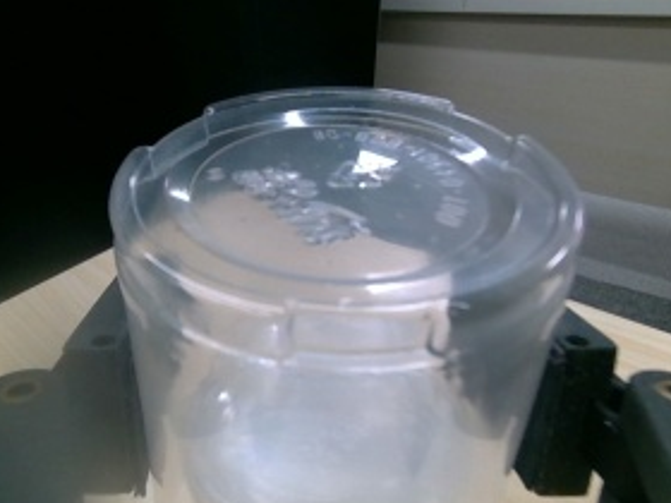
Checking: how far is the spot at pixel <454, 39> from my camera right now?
approx. 145.5 centimeters

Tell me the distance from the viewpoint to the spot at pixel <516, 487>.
approx. 27.7 centimeters

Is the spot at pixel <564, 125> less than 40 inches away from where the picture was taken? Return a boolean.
false

